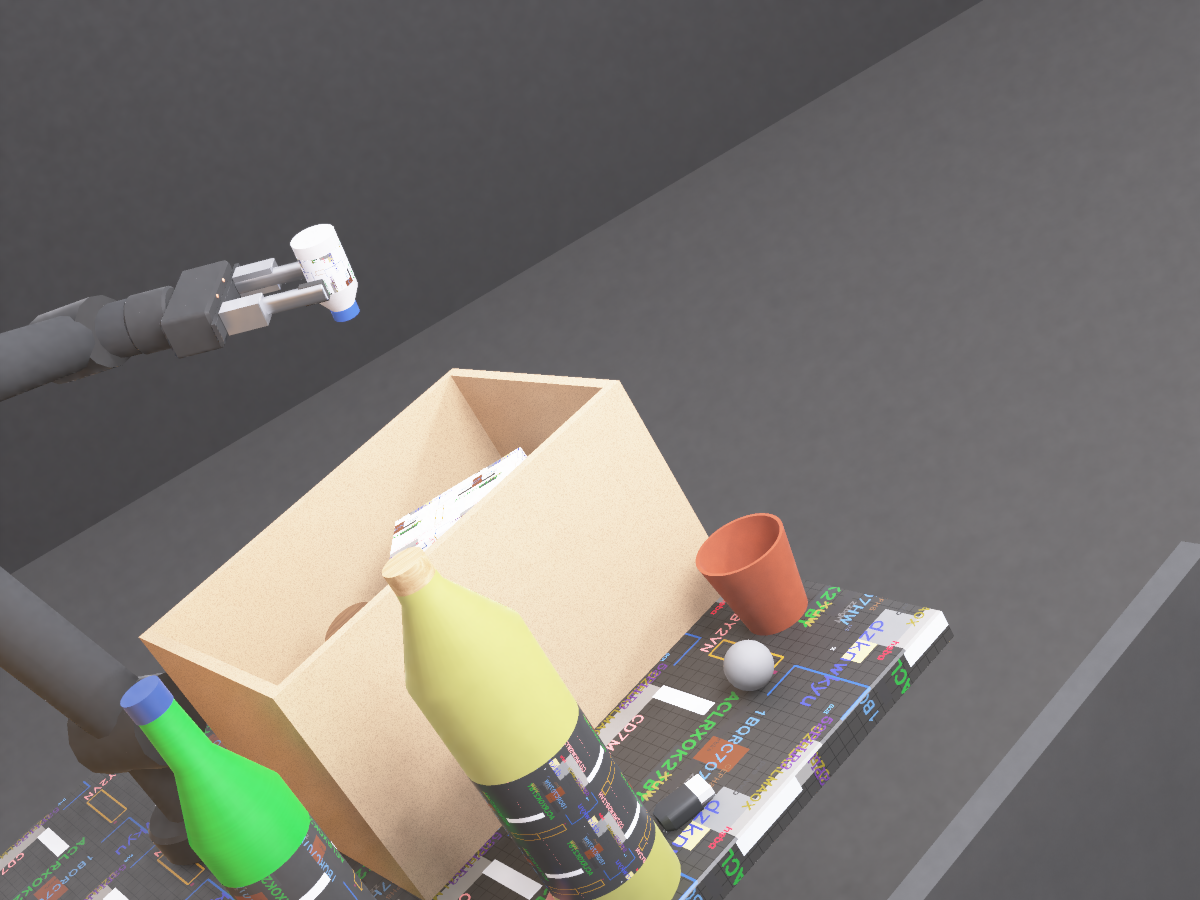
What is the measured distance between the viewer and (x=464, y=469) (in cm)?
154.8

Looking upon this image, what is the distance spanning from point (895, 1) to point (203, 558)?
2.283 metres

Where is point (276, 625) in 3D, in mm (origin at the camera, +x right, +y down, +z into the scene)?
(-285, 155, 1444)

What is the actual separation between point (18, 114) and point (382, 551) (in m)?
2.871

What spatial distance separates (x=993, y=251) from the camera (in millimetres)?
3134

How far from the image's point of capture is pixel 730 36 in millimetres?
4254

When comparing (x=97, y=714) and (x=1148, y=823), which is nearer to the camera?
(x=1148, y=823)

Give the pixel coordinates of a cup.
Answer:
[759, 584]

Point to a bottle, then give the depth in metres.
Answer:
(241, 812), 1.108 metres

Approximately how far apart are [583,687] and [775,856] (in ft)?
2.692

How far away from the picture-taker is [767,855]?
206.7 centimetres

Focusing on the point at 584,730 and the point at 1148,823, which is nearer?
the point at 1148,823

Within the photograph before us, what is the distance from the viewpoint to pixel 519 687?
1.044 meters

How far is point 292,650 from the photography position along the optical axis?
1.456 m

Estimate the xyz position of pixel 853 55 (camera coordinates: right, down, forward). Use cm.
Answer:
(67.3, -104.7, 434.4)

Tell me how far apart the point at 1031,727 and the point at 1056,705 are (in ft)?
0.067

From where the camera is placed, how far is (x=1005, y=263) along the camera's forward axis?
3070 millimetres

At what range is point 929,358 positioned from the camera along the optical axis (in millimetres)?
2913

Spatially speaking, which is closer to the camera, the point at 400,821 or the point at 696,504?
the point at 400,821
